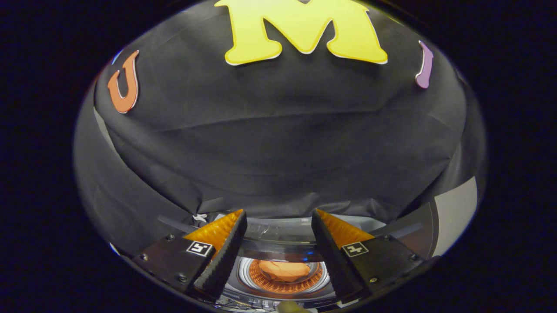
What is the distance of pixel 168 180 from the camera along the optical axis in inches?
24.34

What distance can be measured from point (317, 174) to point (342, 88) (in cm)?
41.9

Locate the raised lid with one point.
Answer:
[278, 234]

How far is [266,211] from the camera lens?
956 millimetres

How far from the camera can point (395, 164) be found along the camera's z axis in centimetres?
54.7

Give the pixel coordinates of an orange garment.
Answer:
(283, 270)

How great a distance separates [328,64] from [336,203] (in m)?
0.996

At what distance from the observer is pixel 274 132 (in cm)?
39.7

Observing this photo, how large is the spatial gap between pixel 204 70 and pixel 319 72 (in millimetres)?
270

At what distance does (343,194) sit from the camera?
0.812 m

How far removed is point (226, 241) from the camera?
0.275 feet

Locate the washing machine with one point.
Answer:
[283,291]

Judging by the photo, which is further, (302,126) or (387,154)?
(387,154)

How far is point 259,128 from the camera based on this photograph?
384 mm

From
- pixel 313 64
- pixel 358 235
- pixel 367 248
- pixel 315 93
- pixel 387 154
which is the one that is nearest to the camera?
pixel 367 248

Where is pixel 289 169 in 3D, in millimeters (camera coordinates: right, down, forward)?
(28, 53, 560)

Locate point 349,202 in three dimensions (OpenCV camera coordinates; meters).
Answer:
(0.512, 0.388, 0.940)

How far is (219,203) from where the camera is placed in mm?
909

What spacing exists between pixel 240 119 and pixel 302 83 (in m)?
0.195

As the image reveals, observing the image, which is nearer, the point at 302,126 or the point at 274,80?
the point at 274,80
